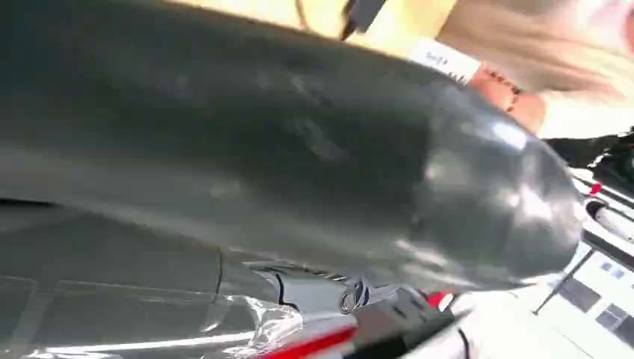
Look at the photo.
Query: How much farther into the scene does pixel 395,47 lie than pixel 342,16? Answer in mm. Tell me briefly.
Result: 100 mm.
Query: What's the depth of pixel 596,205 in this frame? Answer in mm. Tell me briefly.
Result: The depth is 1401 mm.
Query: Work out how far pixel 395,47 is from pixel 342,16. Answer in mm. Tell me briefly.
Result: approx 144 mm
